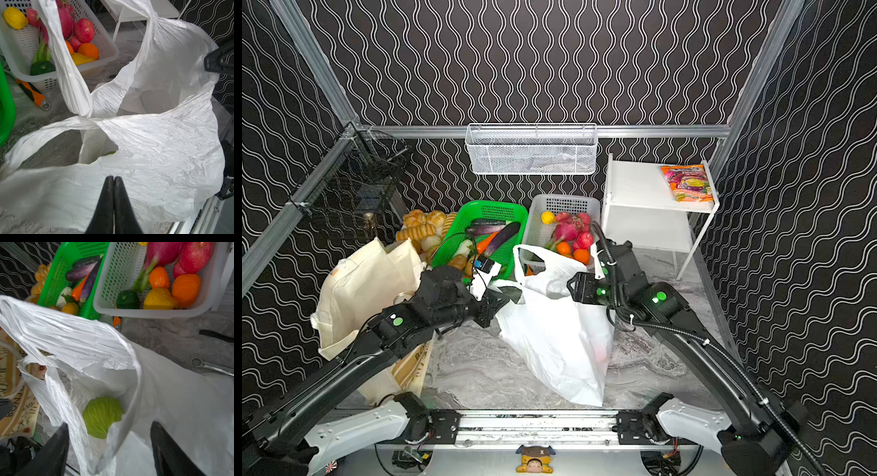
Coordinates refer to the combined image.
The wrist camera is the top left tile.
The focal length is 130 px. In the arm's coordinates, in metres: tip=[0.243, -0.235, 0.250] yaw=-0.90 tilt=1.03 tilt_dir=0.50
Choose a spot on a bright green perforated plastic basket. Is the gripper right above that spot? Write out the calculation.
Bright green perforated plastic basket: at (9, 113)
Spot straight below the gripper: (84, 190)
Offset right in the picture ≈ -0.147 m
Offset up in the picture ≈ 0.108 m
Picture right, in the arm's axes = (cos(yaw), sin(yaw)) = (cos(-0.90), sin(-0.90)) = (0.622, -0.783)
Picture up, in the arm's axes = (-sin(yaw), cos(yaw)) = (0.783, 0.622)
Move = offset right × picture right + offset up × picture up = -0.147 × (0.622, -0.783) + 0.108 × (0.783, 0.622) = (-0.007, 0.182) m
Target = tip + move = (0.243, -0.235) + (-0.007, 0.182) = (0.236, -0.053) m
Length of the move = √((-0.007)² + 0.182²) = 0.182 m
Lined up (within 0.02 m)? 0.182 ≥ 0.02, so no
